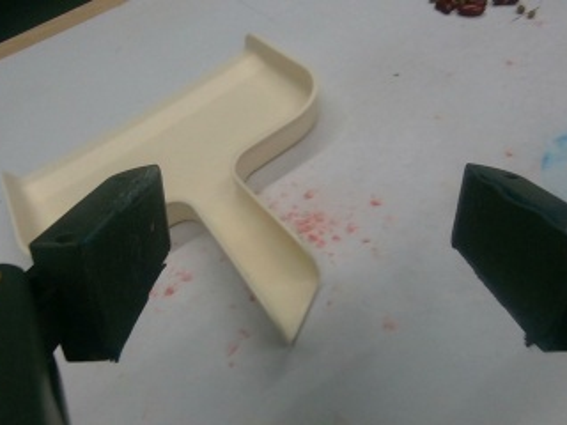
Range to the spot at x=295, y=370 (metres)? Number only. 0.14
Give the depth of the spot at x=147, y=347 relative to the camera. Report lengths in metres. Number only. 0.16
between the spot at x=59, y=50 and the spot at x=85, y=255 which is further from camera spot at x=59, y=50
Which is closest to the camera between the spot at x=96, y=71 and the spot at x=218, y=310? spot at x=218, y=310
